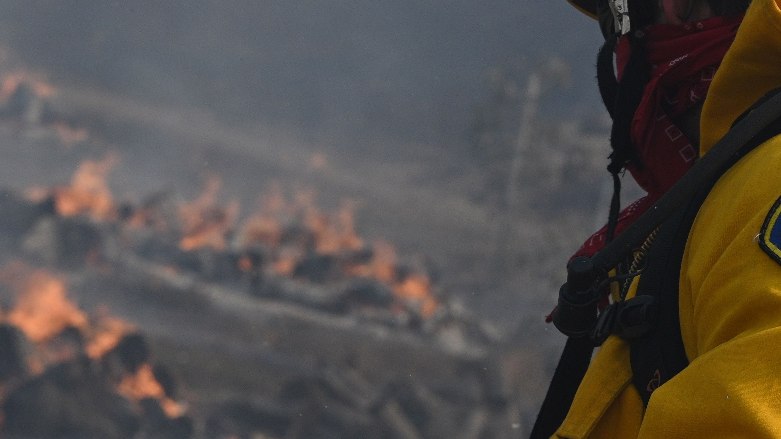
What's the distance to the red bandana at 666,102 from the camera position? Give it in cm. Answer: Looks like 76.4 cm.
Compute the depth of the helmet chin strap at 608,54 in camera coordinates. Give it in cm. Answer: Roughly 86.3 cm.
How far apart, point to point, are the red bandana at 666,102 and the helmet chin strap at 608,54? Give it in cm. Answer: They're about 11.0 cm apart.
